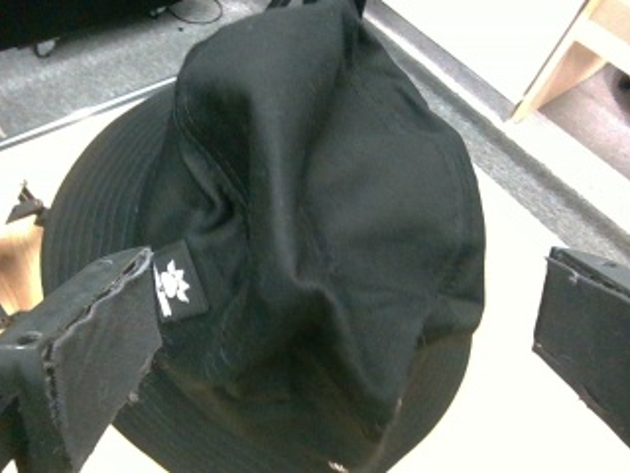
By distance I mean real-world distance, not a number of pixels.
pixel <75, 140> to pixel <10, 227> dist	4.8 inches
spatial distance pixel <485, 54> to pixel <522, 213>	45.6 inches
pixel <522, 213> vs pixel <34, 58> nearer camera	Pixel <522, 213>
which nearer pixel <10, 227> vs pixel <485, 54>	Pixel <10, 227>
pixel <491, 213> distance to camera	19.3 inches
pixel <125, 69> z distance from camera	56.1 inches
pixel <75, 140> camera range	18.7 inches
pixel <491, 213> distance from pixel <34, 58>	61.4 inches
